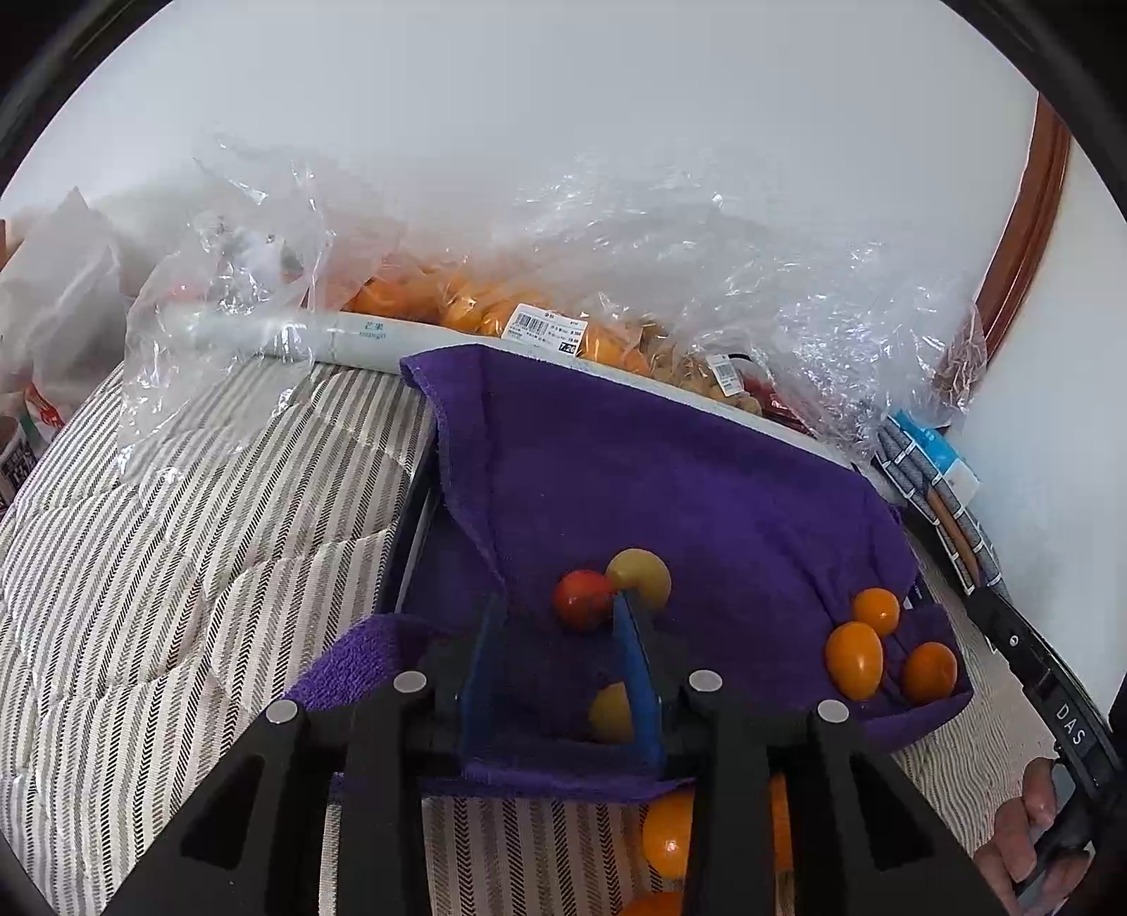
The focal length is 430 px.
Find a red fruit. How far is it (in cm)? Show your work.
Position in the image: (583, 599)
Endpoints: (574, 630), (589, 570)
Span in pixels = sqrt((589 - 574)^2 + (630 - 570)^2) = 62 px
Real span ≈ 2.3 cm
Distance from the camera = focal length * real span / span in pixels = 430 * 2.3 / 62 = 16.0 cm
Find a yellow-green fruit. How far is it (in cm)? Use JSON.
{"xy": [611, 714], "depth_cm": 12.2}
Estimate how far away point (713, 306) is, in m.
0.34
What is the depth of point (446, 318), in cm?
30.4
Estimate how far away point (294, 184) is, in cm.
13.8
